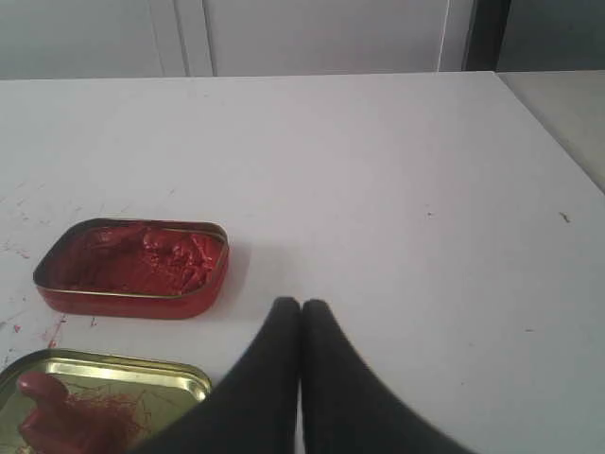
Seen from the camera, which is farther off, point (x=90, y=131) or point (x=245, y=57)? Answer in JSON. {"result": "point (x=245, y=57)"}
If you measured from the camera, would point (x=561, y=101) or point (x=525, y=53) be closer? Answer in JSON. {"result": "point (x=561, y=101)"}
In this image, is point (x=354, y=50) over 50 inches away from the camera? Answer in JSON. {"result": false}
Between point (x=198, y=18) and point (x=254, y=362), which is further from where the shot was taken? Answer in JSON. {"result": "point (x=198, y=18)"}
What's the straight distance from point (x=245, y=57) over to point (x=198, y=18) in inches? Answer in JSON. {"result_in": 3.9}
